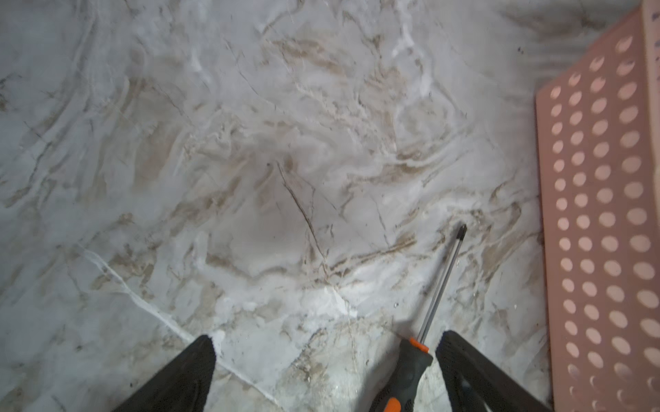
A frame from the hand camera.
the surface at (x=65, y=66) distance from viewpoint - 20.7 cm
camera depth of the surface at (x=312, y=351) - 18.7 cm
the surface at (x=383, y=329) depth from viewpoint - 18.9 cm
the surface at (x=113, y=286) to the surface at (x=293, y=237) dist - 15.1 cm
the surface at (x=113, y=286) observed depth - 18.9 cm
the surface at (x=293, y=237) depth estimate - 19.6 cm
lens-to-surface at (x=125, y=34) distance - 21.1 cm
